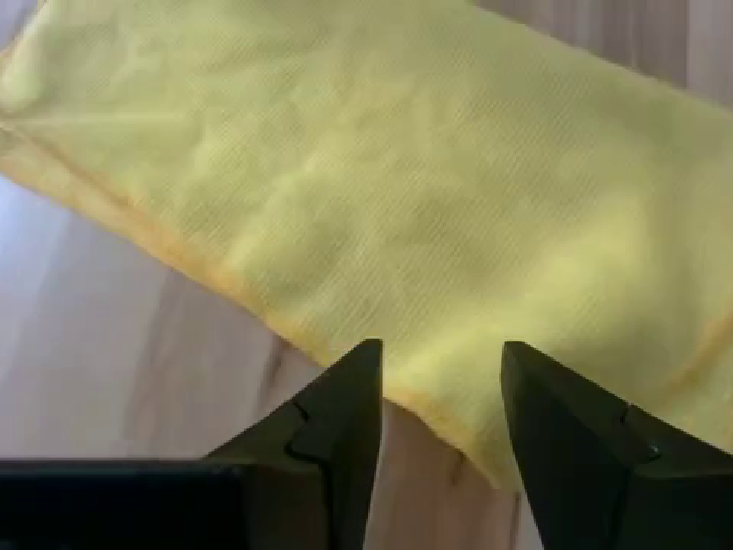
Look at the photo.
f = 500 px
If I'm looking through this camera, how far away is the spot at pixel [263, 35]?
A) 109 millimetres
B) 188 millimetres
B) 188 millimetres
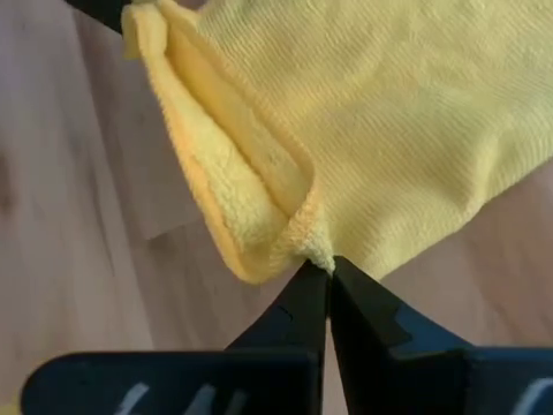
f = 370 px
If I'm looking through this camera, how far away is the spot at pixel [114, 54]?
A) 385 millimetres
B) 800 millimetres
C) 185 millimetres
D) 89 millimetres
C) 185 millimetres
